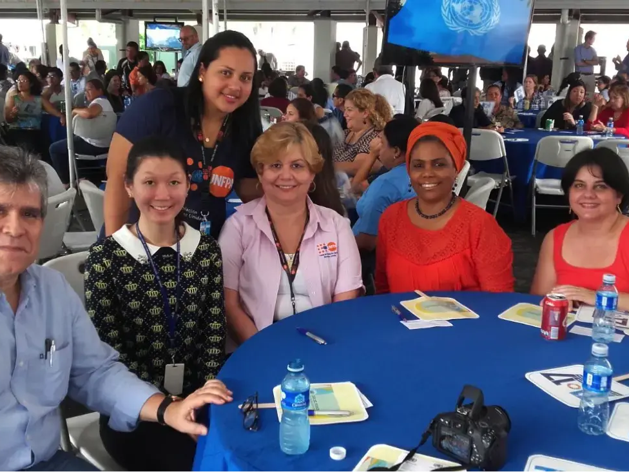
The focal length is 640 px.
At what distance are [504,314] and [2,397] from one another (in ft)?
4.90

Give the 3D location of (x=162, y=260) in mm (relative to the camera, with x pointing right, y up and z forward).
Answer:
(-489, -78, 2039)

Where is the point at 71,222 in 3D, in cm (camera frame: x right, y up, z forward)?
(-234, 13, 609)

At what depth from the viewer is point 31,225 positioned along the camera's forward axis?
58.3 inches

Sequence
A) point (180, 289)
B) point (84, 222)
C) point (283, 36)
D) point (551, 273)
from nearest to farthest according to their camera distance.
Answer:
point (180, 289), point (551, 273), point (84, 222), point (283, 36)

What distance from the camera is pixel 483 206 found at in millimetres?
4017

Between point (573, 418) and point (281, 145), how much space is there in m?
1.40

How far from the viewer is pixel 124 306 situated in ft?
6.58

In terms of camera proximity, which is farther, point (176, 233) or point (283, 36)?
point (283, 36)

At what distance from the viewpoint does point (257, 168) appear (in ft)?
8.07

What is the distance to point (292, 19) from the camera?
63.3 feet

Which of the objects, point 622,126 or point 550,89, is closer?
point 622,126

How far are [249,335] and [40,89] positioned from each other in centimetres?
686

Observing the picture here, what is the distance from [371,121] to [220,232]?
9.28ft

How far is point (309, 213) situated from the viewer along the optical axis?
8.05 ft

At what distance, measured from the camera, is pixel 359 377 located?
160cm

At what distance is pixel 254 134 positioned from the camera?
2.69 meters

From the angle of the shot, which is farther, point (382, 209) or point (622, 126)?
point (622, 126)

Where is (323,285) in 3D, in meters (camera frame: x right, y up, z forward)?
(0.04, -0.19, 2.40)

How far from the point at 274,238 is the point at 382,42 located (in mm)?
2761

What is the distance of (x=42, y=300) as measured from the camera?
1580 mm

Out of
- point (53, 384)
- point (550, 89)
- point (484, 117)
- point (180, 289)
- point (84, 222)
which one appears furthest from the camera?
point (550, 89)

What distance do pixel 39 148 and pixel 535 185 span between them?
19.5ft
